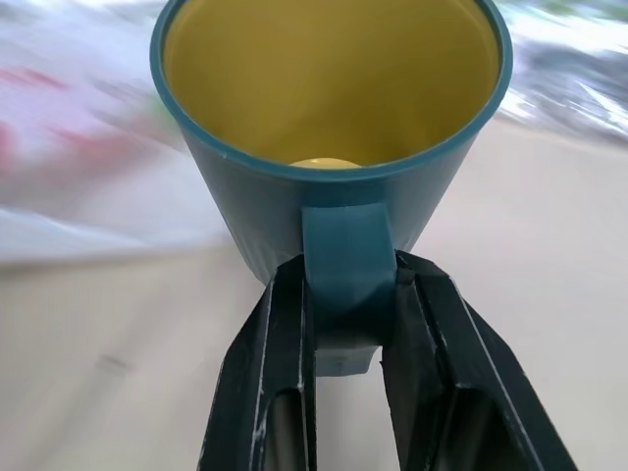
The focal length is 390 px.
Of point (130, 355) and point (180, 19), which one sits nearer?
point (180, 19)

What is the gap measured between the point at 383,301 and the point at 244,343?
1.06 inches

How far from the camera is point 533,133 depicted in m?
0.28

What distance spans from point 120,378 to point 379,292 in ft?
0.45

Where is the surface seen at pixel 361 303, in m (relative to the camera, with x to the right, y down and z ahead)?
(0.010, 0.013, 0.073)

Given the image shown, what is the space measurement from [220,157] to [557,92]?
0.30m

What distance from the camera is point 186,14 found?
90 millimetres

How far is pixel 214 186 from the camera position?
89 millimetres

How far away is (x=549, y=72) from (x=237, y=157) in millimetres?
314

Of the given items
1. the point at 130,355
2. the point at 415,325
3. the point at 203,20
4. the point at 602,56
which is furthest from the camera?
the point at 602,56

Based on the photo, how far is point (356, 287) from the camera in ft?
0.23

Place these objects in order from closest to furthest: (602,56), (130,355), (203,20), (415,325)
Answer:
(415,325) < (203,20) < (130,355) < (602,56)

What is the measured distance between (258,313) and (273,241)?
0.03m

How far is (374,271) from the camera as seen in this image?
7.2 centimetres

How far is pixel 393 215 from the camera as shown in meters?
0.09

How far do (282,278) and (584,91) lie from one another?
31.1 centimetres

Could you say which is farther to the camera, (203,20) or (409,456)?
(203,20)

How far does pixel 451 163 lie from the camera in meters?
0.08

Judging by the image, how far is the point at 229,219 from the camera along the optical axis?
10.3 cm

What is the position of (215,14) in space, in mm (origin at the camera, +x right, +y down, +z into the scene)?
(-23, -55, 95)

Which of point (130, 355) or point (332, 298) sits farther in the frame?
point (130, 355)

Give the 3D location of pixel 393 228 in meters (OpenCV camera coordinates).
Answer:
(0.020, -0.002, 0.091)

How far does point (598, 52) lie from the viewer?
29.8cm
